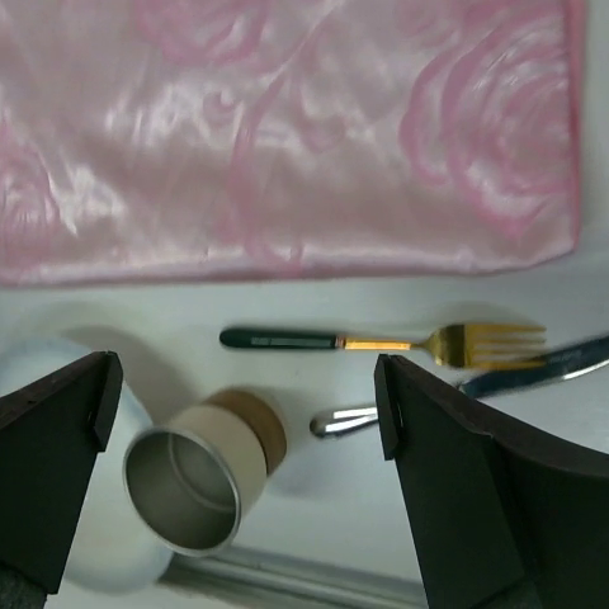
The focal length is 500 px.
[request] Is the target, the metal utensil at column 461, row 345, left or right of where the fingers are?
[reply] right
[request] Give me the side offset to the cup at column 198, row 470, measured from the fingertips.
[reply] left 3.7 cm
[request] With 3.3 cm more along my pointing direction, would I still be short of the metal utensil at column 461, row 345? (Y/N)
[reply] Y
